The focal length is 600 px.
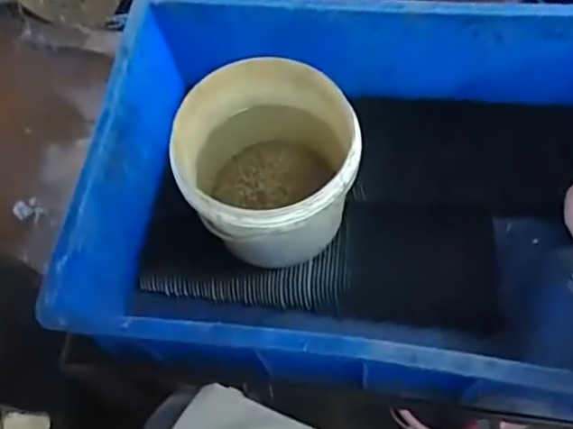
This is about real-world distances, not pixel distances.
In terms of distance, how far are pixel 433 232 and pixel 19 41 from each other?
4.650 feet

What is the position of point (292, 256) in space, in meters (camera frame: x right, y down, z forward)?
(0.006, 0.041, 0.598)

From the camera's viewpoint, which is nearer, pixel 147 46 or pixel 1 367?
pixel 147 46

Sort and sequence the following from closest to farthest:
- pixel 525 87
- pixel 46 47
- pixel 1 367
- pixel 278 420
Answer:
pixel 278 420, pixel 525 87, pixel 1 367, pixel 46 47

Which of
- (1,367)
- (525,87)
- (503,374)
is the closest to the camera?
(503,374)

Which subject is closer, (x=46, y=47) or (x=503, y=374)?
(x=503, y=374)

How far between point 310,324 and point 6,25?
147.7cm

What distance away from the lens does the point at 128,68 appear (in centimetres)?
58.9

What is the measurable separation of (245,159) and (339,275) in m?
0.16

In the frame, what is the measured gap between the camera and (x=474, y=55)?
60.5 cm

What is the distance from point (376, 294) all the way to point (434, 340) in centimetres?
7.2

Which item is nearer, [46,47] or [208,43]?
[208,43]

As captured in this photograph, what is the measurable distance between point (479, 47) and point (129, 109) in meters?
0.35

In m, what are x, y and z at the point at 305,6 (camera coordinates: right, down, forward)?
(0.018, -0.201, 0.585)

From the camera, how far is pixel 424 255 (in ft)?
2.03

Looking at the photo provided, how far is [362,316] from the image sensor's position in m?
0.60

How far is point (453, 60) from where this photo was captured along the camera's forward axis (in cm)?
62.2

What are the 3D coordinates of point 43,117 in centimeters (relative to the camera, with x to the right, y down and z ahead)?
(-62.0, -24.8, 154.5)

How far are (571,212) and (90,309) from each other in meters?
0.41

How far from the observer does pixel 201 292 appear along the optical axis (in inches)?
24.74

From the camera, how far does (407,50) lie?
0.62 metres

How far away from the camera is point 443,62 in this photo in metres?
0.63

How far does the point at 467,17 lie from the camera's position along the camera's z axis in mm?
560
